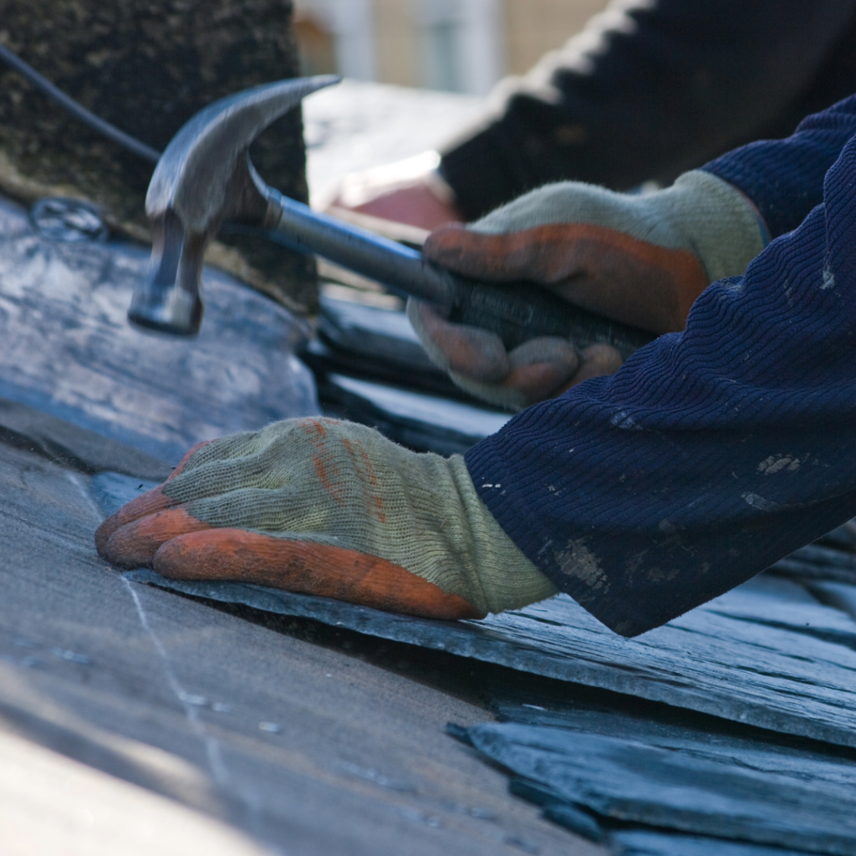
<question>Guess how far the claw hammer located at (244,199) is from the lens.
A: 765 mm
B: 430 mm
C: 136 mm
D: 242 mm</question>
<answer>A: 765 mm</answer>
<question>How much farther into the scene does the metal hammer shaft located at (447,287) lie than the orange palmed glove located at (328,524)?
A: 144 mm
B: 54 mm
C: 88 mm</question>
<answer>A: 144 mm</answer>
<question>Tell me the distance between the camera and the hammer head located at (207,198).
A: 743 mm
B: 1132 mm
C: 1723 mm</question>
<answer>A: 743 mm</answer>
<question>What's the depth of the surface at (480,255) in this frame?
A: 538 mm
B: 806 mm</question>
<answer>B: 806 mm</answer>
<question>How far does the camera sit from the surface at (338,555)?
A: 409 mm
B: 659 mm</question>
<answer>B: 659 mm</answer>
<question>What's the depth to the surface at (44,20)?
A: 388 mm
B: 1413 mm
C: 597 mm
D: 918 mm</question>
<answer>D: 918 mm</answer>
